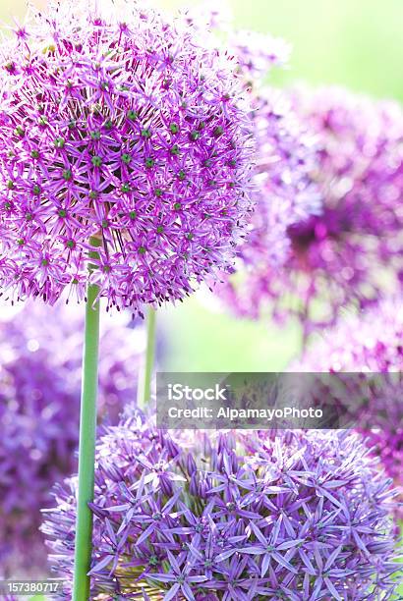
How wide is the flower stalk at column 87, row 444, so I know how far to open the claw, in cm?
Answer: 0.6
